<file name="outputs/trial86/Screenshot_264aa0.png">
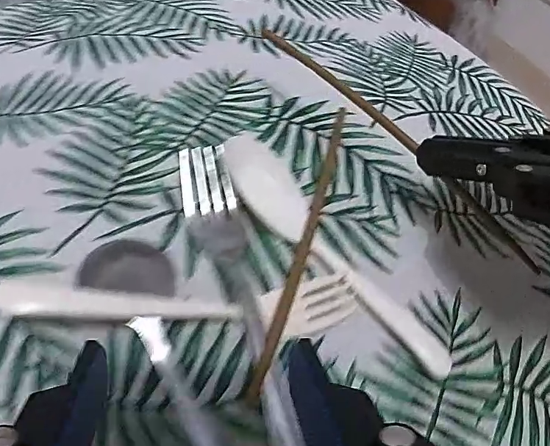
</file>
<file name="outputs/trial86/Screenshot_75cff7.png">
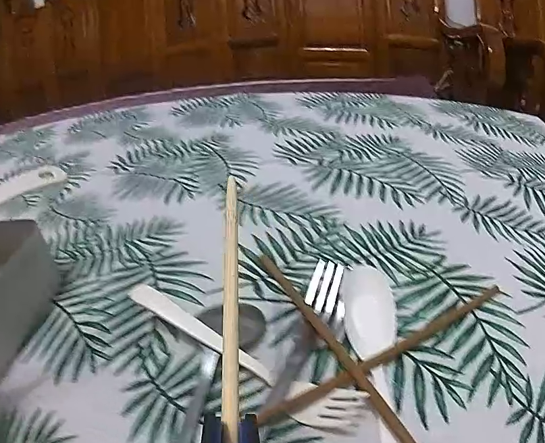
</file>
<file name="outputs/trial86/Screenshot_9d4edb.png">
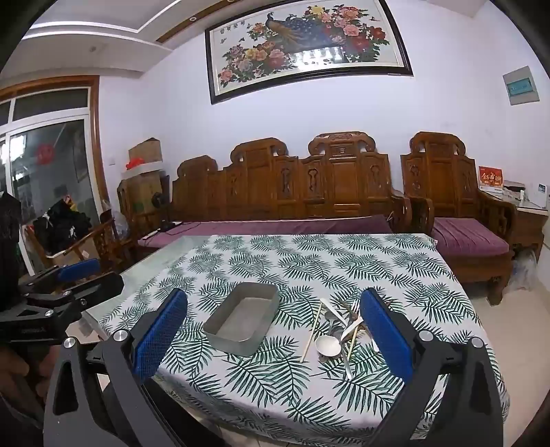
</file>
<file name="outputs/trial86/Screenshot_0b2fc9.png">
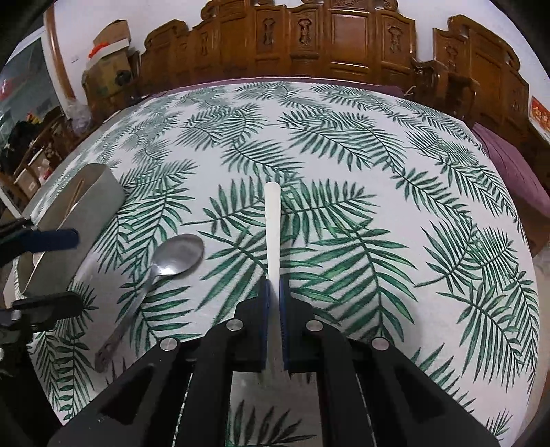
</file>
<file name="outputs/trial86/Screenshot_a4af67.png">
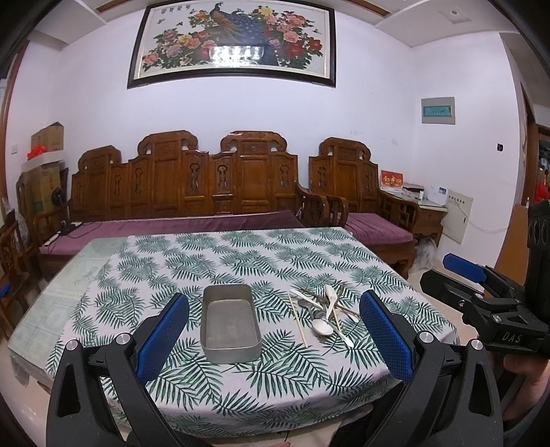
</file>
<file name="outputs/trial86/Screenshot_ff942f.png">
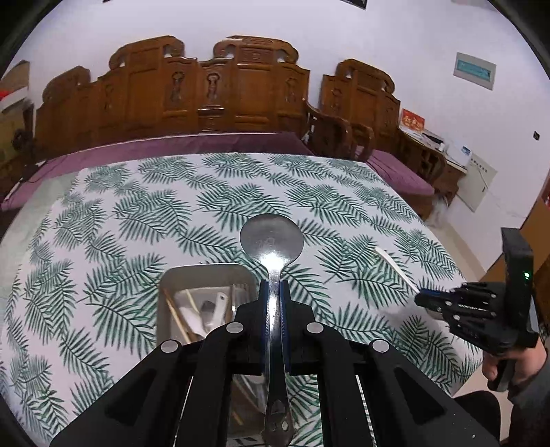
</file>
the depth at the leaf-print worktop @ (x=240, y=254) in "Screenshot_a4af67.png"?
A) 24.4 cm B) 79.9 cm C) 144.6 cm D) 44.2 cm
B) 79.9 cm
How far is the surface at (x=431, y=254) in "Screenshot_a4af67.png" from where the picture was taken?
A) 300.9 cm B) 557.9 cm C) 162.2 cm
C) 162.2 cm
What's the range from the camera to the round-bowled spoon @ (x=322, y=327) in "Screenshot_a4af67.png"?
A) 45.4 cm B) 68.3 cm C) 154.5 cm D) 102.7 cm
A) 45.4 cm
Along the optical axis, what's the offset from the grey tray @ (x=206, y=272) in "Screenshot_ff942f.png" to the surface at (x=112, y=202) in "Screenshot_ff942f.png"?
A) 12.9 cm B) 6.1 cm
A) 12.9 cm
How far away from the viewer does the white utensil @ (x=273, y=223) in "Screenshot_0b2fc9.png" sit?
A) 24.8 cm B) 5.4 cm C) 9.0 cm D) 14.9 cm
D) 14.9 cm
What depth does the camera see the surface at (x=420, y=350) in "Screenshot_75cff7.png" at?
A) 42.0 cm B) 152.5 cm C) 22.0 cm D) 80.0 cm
C) 22.0 cm
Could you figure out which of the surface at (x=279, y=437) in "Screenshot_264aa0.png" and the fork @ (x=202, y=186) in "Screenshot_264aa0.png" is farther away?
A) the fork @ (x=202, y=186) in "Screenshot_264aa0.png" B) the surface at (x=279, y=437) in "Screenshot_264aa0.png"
A) the fork @ (x=202, y=186) in "Screenshot_264aa0.png"
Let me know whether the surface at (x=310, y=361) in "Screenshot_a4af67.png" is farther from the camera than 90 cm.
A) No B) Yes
A) No
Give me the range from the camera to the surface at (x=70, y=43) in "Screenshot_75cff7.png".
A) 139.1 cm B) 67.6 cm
A) 139.1 cm
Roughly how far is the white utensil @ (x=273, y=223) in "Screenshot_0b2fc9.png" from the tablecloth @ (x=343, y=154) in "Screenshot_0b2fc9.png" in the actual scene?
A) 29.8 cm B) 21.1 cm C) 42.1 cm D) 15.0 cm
D) 15.0 cm
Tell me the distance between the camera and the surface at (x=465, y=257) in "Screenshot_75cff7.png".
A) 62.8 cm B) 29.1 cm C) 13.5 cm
B) 29.1 cm
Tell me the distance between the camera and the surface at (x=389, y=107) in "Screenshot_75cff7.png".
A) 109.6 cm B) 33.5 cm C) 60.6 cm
C) 60.6 cm
